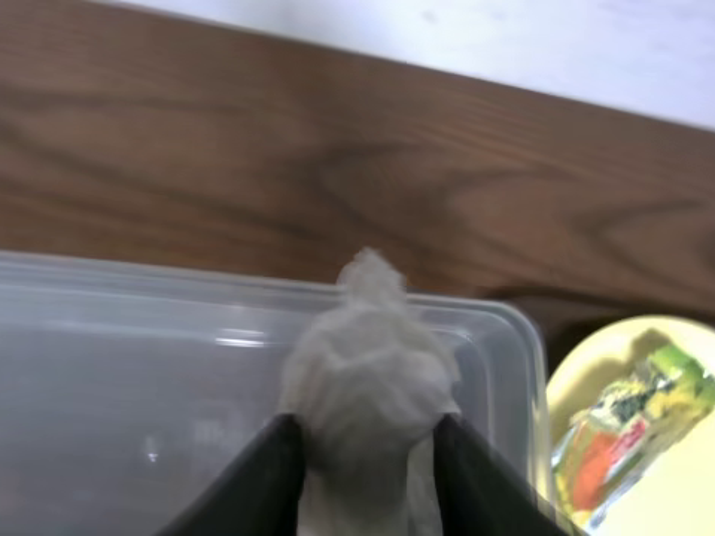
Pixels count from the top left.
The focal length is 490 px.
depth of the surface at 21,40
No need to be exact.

About 0.30 m from the camera.

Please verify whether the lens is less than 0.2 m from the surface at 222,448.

No

